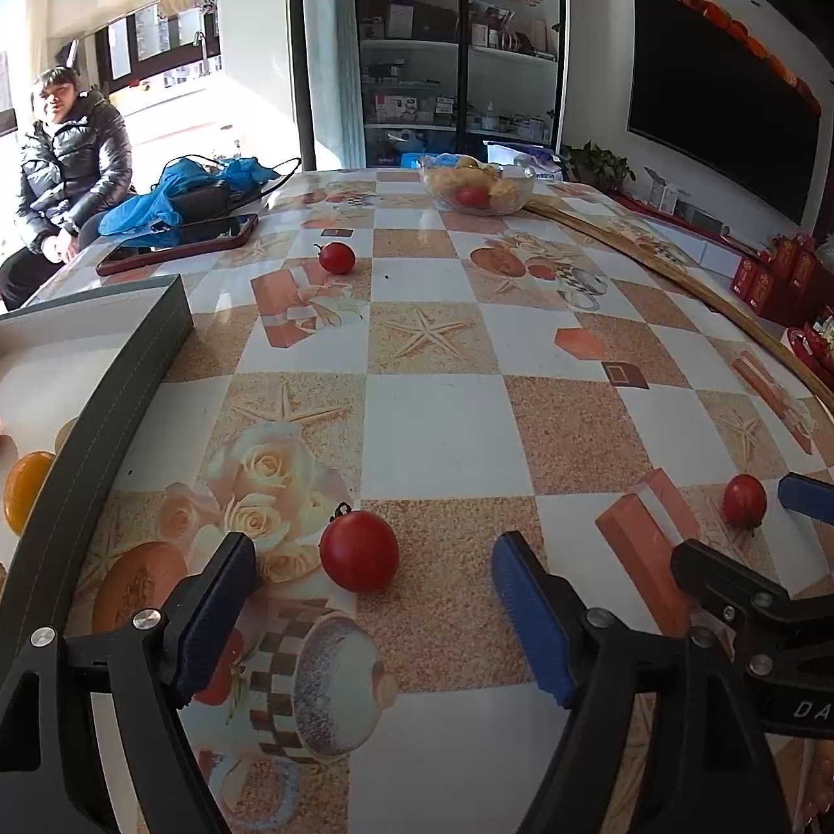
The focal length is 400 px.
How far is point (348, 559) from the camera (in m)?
0.103
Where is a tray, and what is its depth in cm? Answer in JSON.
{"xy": [92, 354], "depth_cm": 19.6}
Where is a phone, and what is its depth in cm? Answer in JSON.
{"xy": [223, 233], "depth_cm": 30.5}
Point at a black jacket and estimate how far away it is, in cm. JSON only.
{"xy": [92, 166], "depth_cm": 79.8}
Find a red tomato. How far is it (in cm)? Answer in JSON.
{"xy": [358, 548], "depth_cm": 10.3}
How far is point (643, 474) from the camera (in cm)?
13.8
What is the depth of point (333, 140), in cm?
116.1
